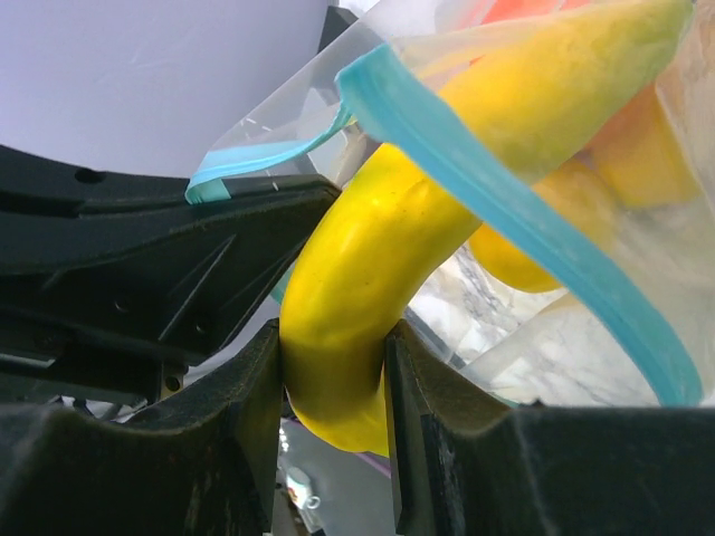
Is the point at [98, 112] nearer the camera than the point at [484, 308], or is it the reverse? The point at [484, 308]
Is the point at [22, 323] less than 18 cm away from where the picture was taken? (Y/N) Y
Check: the point at [417, 482] nearer than 3 cm to camera? (Y/N) N
